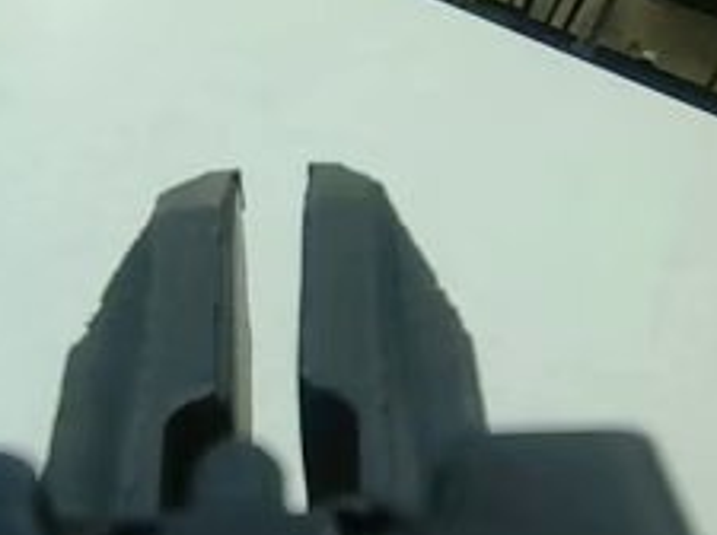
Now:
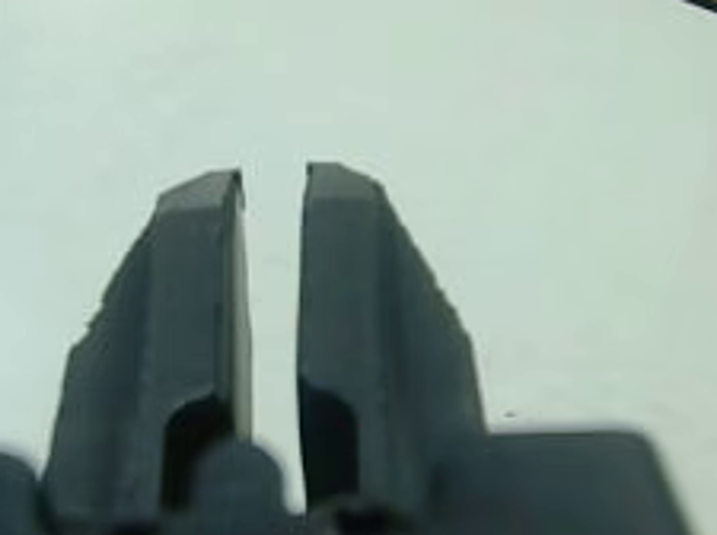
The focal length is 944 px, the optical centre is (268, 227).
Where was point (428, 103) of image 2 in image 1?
[395, 179]
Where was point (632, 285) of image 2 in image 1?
[589, 366]
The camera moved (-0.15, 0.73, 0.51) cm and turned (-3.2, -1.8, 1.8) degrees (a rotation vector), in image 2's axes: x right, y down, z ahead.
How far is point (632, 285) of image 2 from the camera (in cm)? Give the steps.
Same point in image 1: (589, 366)
Lens distortion: small
Without the rotation = (589, 366) rotated by (3.2, 1.8, -1.8) degrees = (624, 303)
Parallax in y = 303 − 285 = 18 px
Pixels from centre = 303 − 227 = 76 px
Depth = (focal length × move down − pixels from centre × move ahead) ÷ parallax = (944 × 0.73 − 76 × 0.51) ÷ 18 = (689.12 − 38.76) ÷ 18 = 650.36 ÷ 18 = 36.1 cm
